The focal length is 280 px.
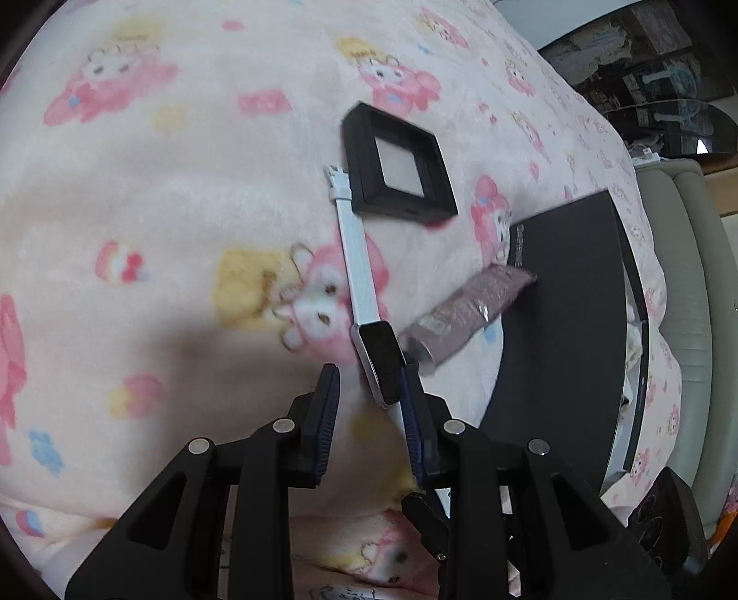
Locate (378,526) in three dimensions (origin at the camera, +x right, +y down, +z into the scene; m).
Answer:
(0.007, 0.133, 0.129)

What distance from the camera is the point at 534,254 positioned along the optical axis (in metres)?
0.219

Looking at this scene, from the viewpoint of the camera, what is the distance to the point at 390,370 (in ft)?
0.443

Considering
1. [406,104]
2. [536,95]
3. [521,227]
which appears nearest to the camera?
[406,104]

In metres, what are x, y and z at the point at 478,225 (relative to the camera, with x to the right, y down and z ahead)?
(0.087, -0.059, 0.205)

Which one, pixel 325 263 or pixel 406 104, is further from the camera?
pixel 406 104

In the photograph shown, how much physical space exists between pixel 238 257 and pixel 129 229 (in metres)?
0.055

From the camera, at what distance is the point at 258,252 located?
0.396ft

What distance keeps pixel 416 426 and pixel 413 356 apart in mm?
77

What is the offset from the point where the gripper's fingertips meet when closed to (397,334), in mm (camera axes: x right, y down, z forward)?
(18, -16, 32)

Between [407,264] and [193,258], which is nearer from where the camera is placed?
[193,258]

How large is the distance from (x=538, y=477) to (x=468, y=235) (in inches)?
6.92

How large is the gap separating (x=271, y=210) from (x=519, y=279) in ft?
0.597

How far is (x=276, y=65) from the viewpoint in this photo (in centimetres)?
12.8

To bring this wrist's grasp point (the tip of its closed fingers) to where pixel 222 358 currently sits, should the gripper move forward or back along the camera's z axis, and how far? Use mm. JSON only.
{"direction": "back", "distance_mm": 23}

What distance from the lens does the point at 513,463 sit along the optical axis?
6.4 centimetres

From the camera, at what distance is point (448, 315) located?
0.171m

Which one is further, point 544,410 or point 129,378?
point 544,410

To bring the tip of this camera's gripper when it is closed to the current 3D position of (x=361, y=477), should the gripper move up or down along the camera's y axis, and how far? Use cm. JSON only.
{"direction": "down", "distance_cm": 5.4}

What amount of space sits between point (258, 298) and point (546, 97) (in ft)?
2.304

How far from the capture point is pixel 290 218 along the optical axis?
130mm

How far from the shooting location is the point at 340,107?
0.150 metres

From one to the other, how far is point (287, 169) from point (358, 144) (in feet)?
0.140

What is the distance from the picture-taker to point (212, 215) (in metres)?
0.110

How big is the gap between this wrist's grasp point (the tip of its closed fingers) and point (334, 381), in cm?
2.6

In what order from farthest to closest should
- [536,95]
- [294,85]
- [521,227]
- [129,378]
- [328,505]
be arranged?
[536,95] → [521,227] → [294,85] → [328,505] → [129,378]

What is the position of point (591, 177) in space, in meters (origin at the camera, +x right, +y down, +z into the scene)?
(0.511, -0.281, 0.448)
